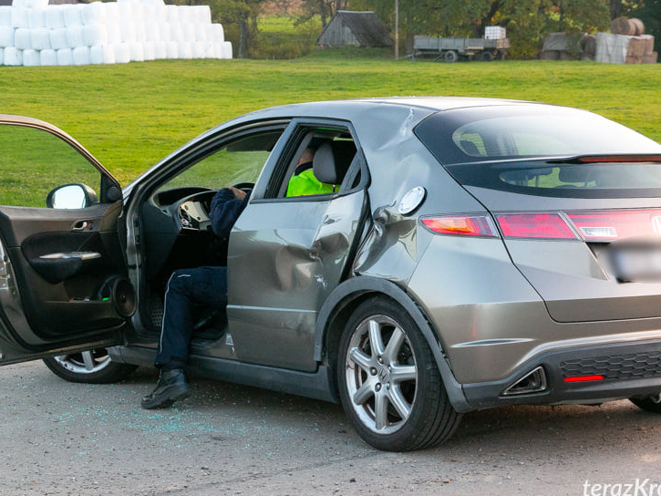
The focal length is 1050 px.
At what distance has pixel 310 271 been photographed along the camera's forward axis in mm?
5100

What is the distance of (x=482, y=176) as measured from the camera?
177 inches

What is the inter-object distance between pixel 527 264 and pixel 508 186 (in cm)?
37

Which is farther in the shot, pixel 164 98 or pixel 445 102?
pixel 164 98

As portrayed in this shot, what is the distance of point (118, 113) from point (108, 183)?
1095 inches

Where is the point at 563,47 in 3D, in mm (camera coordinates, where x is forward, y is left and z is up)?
(63230, -14147, 12130)

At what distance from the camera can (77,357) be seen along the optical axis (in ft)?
21.9

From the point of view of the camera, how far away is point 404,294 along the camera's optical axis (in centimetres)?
452

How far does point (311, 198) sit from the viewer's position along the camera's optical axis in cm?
520

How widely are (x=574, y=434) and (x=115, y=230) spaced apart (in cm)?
280

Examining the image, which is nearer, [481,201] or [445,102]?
[481,201]

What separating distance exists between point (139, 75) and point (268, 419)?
41.7m

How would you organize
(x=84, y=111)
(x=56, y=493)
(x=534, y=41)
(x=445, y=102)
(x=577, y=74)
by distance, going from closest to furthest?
(x=56, y=493) → (x=445, y=102) → (x=84, y=111) → (x=577, y=74) → (x=534, y=41)

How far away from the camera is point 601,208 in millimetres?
4347

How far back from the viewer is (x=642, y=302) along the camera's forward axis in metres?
4.30

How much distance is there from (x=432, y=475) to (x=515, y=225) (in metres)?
1.12

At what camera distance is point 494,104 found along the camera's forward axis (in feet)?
17.4

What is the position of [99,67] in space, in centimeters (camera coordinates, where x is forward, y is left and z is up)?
(4925, 1082, 849)

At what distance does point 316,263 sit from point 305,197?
14.6 inches

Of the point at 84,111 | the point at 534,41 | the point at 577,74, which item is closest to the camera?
the point at 84,111

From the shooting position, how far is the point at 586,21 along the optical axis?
208 ft

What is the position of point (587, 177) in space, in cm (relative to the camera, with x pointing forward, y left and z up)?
(446, -110, 30)

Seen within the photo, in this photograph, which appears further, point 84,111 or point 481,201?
point 84,111
